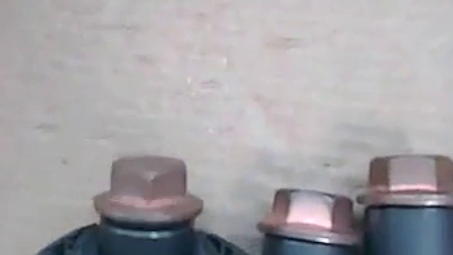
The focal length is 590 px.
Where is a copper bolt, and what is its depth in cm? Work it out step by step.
Position in the image: (303, 215)
Edges: (271, 211), (352, 220)
Apparent size = √((352 - 271)² + (220 - 211)²) = 81 px
Actual size ≈ 1.7 cm
Depth = focal length × actual size / apparent size = 590 × 1.7 / 81 = 12.4 cm
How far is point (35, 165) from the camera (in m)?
0.161
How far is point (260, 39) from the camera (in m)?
0.151
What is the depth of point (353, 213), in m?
0.127
